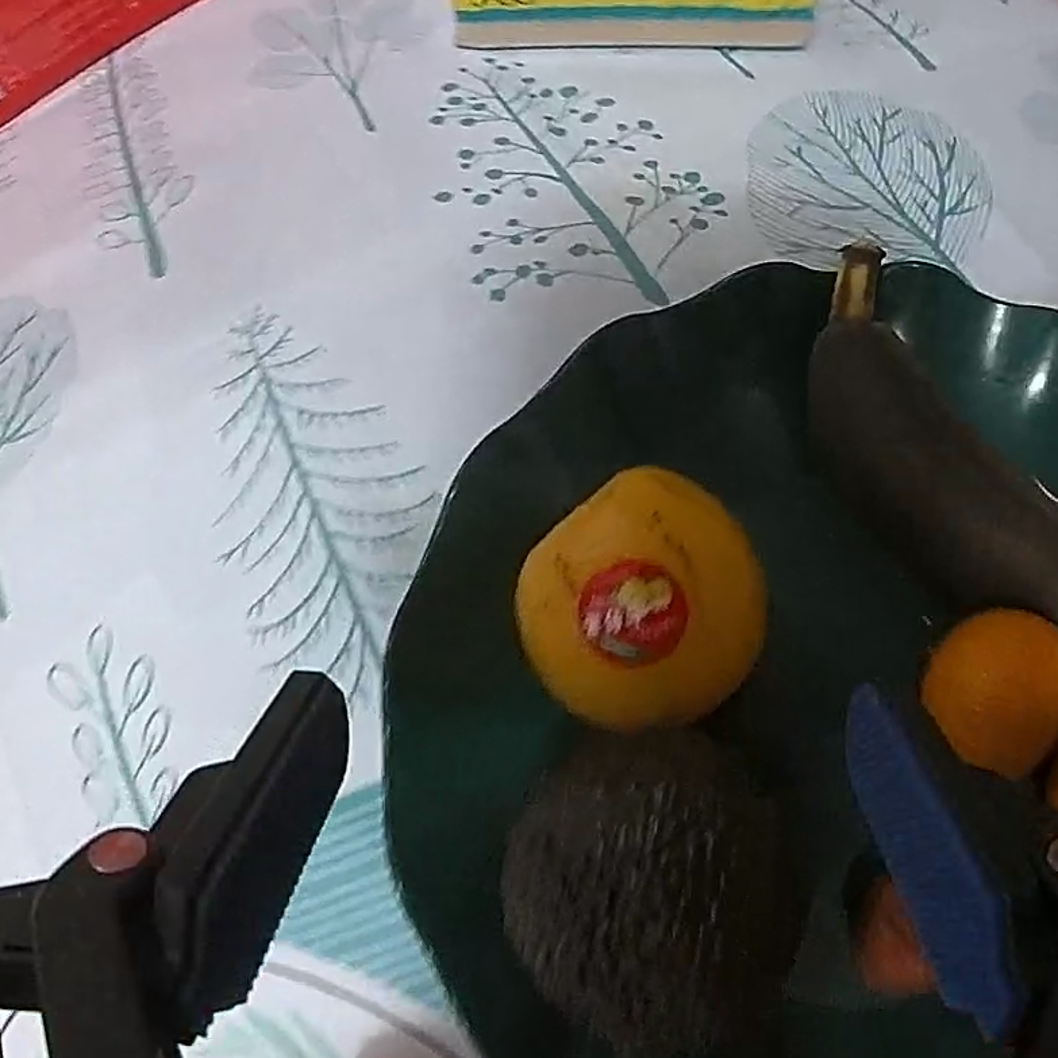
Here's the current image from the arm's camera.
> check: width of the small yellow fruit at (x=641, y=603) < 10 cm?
yes
